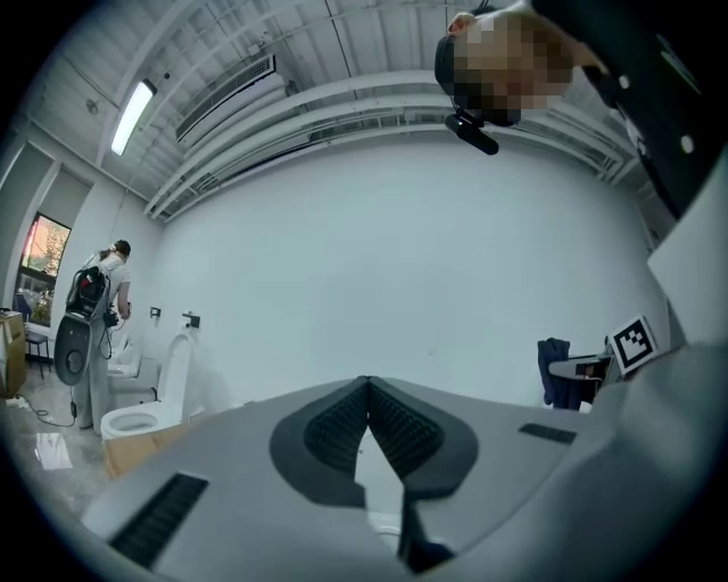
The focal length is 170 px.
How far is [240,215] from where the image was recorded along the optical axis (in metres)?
1.22

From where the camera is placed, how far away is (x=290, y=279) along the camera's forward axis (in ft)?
3.08

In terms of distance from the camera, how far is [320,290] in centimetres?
87.9

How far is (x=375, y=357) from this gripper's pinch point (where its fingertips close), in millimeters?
676

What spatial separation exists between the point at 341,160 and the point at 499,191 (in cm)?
111.6

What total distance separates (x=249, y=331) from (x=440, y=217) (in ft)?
4.21

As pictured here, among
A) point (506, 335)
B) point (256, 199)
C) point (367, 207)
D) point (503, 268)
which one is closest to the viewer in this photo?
point (506, 335)

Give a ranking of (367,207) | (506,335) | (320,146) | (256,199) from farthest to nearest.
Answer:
(256,199) > (320,146) > (367,207) > (506,335)

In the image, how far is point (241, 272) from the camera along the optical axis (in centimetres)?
104.6

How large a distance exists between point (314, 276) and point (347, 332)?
35.2 centimetres

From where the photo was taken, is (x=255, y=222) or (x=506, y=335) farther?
(x=255, y=222)

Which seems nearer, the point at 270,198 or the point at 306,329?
the point at 306,329

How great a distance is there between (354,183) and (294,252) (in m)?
0.60

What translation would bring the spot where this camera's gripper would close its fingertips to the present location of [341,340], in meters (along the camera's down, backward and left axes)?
(0.174, -0.682, 0.113)

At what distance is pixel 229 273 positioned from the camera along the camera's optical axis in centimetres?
107.7

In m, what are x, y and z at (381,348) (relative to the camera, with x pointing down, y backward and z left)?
(0.251, -0.746, -0.079)

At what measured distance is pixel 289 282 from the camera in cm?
93.5

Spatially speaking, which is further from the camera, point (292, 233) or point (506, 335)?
point (292, 233)

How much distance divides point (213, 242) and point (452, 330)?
76.32 inches

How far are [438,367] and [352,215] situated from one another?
0.92 m

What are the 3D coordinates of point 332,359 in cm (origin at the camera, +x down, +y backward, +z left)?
(32.0, -77.7, 14.8)

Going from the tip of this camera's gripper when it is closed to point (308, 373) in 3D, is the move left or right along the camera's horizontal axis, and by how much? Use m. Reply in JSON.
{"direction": "left", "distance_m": 0.281}

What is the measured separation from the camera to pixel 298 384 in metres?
0.78

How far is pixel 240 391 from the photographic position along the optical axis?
845mm

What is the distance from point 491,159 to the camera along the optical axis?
0.87 m

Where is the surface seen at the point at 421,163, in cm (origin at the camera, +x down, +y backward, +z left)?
(-86.9, -96.1, -38.5)

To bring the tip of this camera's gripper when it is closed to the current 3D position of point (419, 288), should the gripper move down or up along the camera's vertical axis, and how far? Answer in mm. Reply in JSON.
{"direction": "up", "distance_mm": 74}
